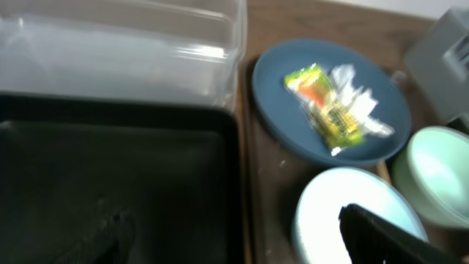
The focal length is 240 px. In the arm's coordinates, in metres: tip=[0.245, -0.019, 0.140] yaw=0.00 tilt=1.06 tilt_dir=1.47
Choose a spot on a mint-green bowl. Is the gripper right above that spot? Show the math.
Mint-green bowl: at (430, 171)
Going straight down, the gripper lands at: (205, 259)
Gap right in the image ≈ 0.285 m
Gap up in the image ≈ 0.108 m
Image right, in the arm's axes = (cos(yaw), sin(yaw)) = (cos(0.00), sin(0.00)) = (1.000, 0.000)
Image up, in the arm's axes = (-sin(yaw), cos(yaw)) = (0.000, 1.000)
Move = gap right × image right + gap up × image up = 0.285 × (1.000, 0.000) + 0.108 × (0.000, 1.000) = (0.285, 0.108) m
Goal = tip + move = (0.245, -0.019) + (0.285, 0.108) = (0.530, 0.089) m
Distance to move = √(0.285² + 0.108²) = 0.305 m
Lined up (within 0.02 m)? 0.305 ≥ 0.02, so no
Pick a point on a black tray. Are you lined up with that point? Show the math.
Black tray: at (100, 158)
Going straight down, the gripper lands at: (205, 259)
Gap right in the image ≈ -0.119 m
Gap up in the image ≈ 0.091 m
Image right, in the arm's axes = (cos(yaw), sin(yaw)) = (cos(0.00), sin(0.00)) = (1.000, 0.000)
Image up, in the arm's axes = (-sin(yaw), cos(yaw)) = (0.000, 1.000)
Move = gap right × image right + gap up × image up = -0.119 × (1.000, 0.000) + 0.091 × (0.000, 1.000) = (-0.119, 0.091) m
Goal = tip + move = (0.245, -0.019) + (-0.119, 0.091) = (0.126, 0.072) m
Distance to move = √((-0.119)² + 0.091²) = 0.150 m
Lined up (within 0.02 m)? 0.150 ≥ 0.02, so no
